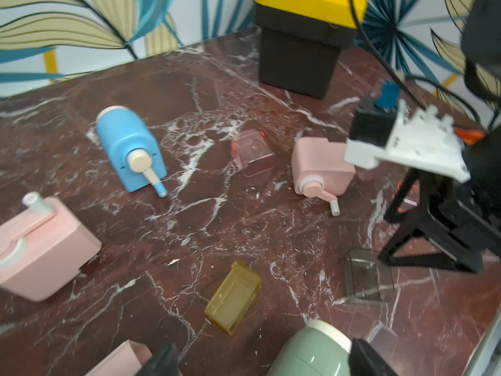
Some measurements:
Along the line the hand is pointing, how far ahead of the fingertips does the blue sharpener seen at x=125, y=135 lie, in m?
0.225 metres.
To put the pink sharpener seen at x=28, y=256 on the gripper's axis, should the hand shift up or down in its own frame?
Down.
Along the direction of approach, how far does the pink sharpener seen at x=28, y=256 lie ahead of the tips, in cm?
11.7 centimetres.
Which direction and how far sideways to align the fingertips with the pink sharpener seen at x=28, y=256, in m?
0.213 metres left.
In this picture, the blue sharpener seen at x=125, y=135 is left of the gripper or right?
Left.
